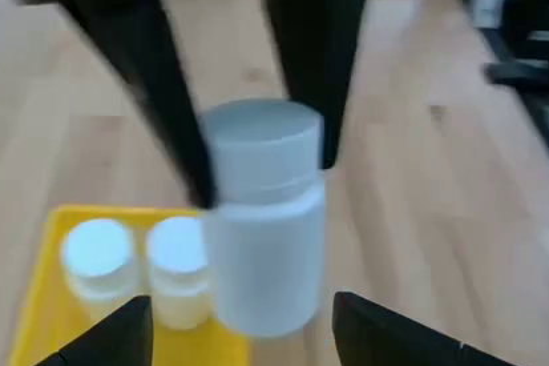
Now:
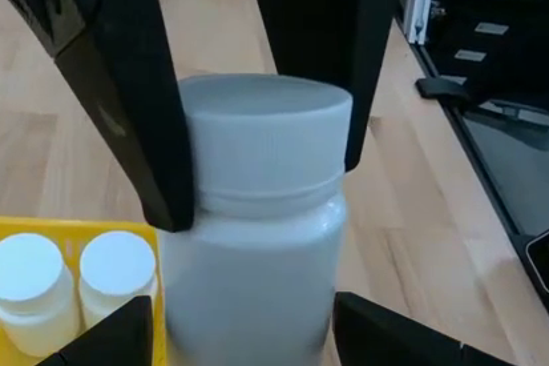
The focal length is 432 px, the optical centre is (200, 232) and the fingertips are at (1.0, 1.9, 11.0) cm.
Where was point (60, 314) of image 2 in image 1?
[128, 291]
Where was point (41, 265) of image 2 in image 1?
[112, 246]
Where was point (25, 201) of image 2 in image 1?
[99, 191]
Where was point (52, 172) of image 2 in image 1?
[121, 166]
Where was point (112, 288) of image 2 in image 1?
[174, 265]
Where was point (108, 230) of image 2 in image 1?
[169, 216]
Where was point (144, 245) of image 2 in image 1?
[199, 228]
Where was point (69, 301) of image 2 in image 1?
[137, 278]
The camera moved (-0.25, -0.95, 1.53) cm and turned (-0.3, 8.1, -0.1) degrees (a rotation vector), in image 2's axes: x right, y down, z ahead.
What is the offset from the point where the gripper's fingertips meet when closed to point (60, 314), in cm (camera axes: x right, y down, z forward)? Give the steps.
Same point in image 1: (128, 291)
Lens distortion: small
With the camera's turn undone = (128, 291) rotated by (0.3, -8.1, 0.1) degrees = (63, 291)
Shift in y = 291 - 314 = -23 px
Pixels from centre = 291 - 232 = 59 px
Depth = (focal length · move down - pixels from centre · move ahead) / shift = (432 · (-0.95) - 59 · 1.53) / (-23) = (-410.4 - 90.27) / (-23) = -500.67 / (-23) = 21.8 cm
Right of the camera = (x - centre x) · depth / focal length = (60 - 200) · 21.8 / 432 = -7.1 cm
Down from the camera = (y - centre y) · depth / focal length = (314 - 232) · 21.8 / 432 = 4.1 cm
From the fingertips = (right, down, depth) - fingertips = (-7.1, 4.1, 21.8) - (1.0, 1.9, 11.0) = (-8.1, 2.2, 10.8) cm
Would the fingertips close on that exact spot? no
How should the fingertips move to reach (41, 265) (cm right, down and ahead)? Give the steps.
Same point in image 1: (112, 246)
Lens distortion: small
With the camera's turn undone = (112, 246) rotated by (0.3, -8.1, 0.1) degrees = (46, 244)
Shift in y = 244 - 265 = -21 px
Pixels from centre = 244 - 232 = 12 px
Depth = (focal length · move down - pixels from centre · move ahead) / shift = (432 · (-0.95) - 12 · 1.53) / (-21) = (-410.4 - 18.36) / (-21) = -428.76 / (-21) = 20.4 cm
Right of the camera = (x - centre x) · depth / focal length = (41 - 200) · 20.4 / 432 = -7.5 cm
Down from the camera = (y - centre y) · depth / focal length = (265 - 232) · 20.4 / 432 = 1.6 cm
From the fingertips = (right, down, depth) - fingertips = (-7.5, 1.6, 20.4) - (1.0, 1.9, 11.0) = (-8.5, -0.3, 9.4) cm
Would the fingertips close on that exact spot? no
